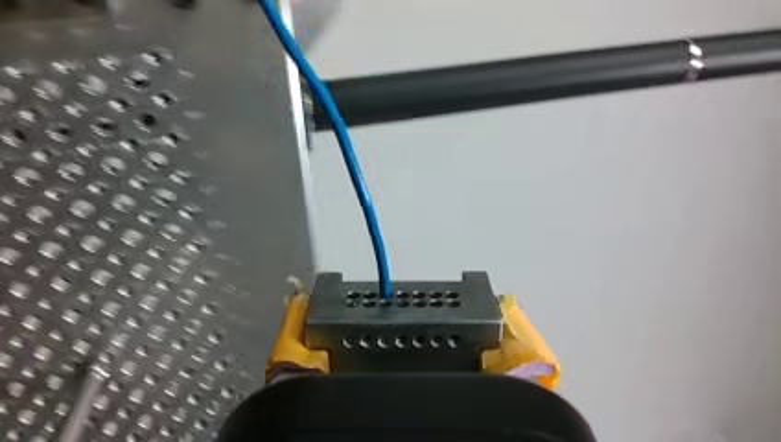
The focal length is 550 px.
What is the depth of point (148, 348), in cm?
32.2
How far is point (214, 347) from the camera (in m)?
0.329
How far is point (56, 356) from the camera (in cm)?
31.0
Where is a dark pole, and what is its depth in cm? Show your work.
Position in the image: (395, 96)
Edges: (555, 56), (559, 96)
Apparent span = sqrt((559 - 555)^2 + (96 - 56)^2) = 40 px
Real span: about 2.5 cm
Distance from the camera = focal length * real span / apparent span = 550 * 2.5 / 40 = 34.4 cm
